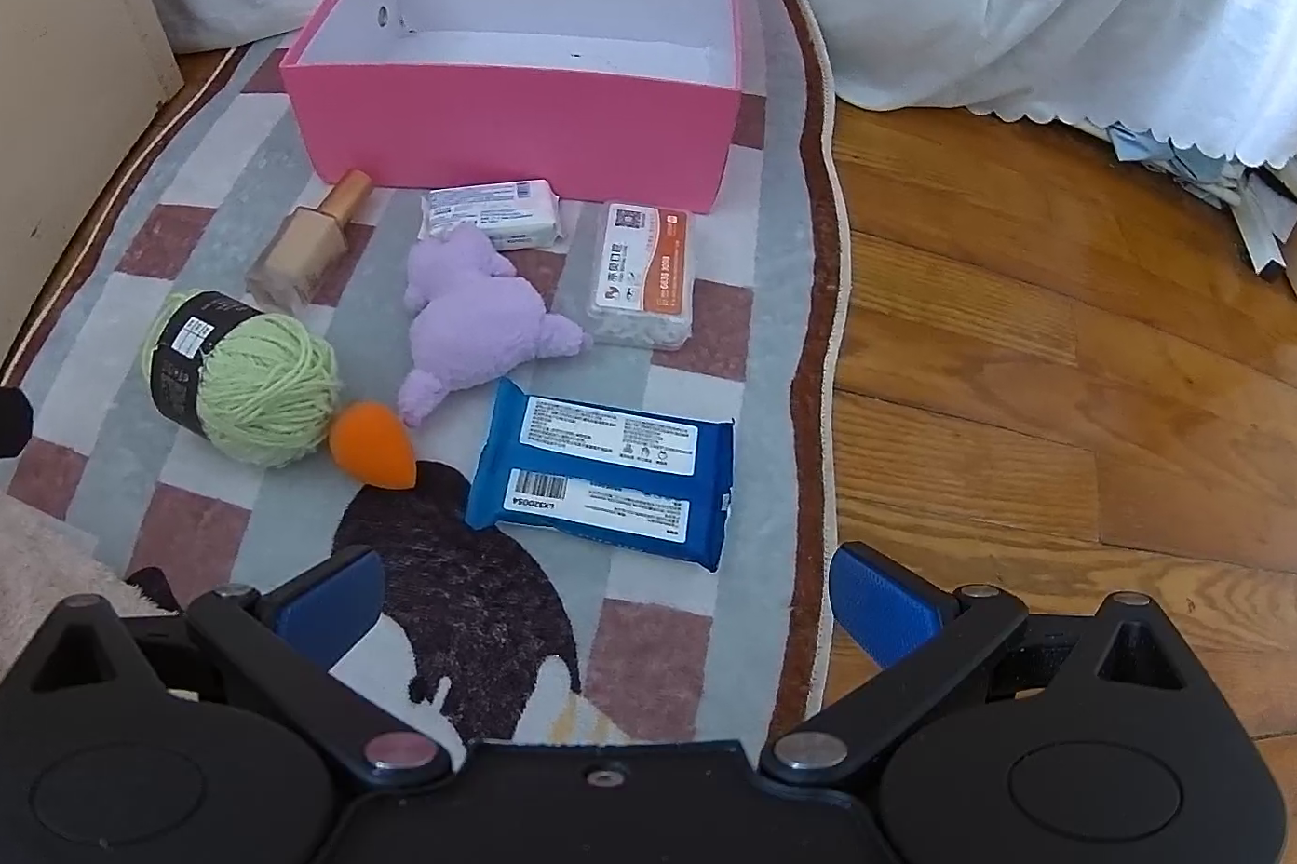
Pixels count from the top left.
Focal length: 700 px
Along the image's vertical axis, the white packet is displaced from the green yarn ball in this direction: up.
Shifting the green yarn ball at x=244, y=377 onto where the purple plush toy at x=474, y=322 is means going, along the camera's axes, 104 mm to the right, 30 mm up and 62 mm forward.
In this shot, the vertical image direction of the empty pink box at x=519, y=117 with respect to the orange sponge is up.
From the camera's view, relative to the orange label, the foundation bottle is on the left.
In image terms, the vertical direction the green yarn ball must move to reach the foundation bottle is up.
